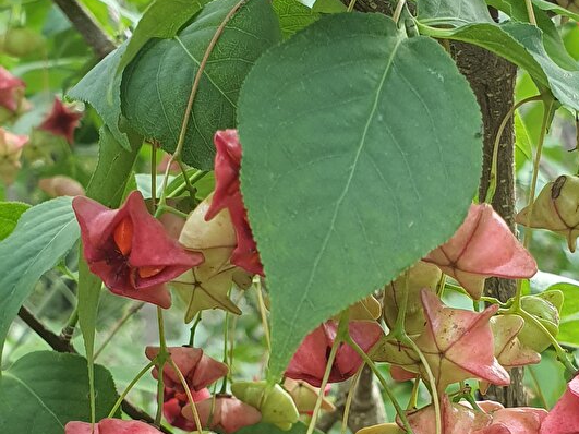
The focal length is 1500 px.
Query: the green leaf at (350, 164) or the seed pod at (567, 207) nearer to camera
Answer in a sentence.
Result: Pretty sure it's the green leaf.
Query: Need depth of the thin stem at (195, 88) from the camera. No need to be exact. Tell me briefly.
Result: 27cm from the camera.
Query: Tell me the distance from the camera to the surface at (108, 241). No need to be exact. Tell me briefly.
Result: Approximately 26cm.
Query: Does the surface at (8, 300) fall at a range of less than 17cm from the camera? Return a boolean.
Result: False
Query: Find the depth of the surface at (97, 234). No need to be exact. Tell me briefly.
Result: 26cm.
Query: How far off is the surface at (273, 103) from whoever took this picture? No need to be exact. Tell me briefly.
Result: About 24cm.
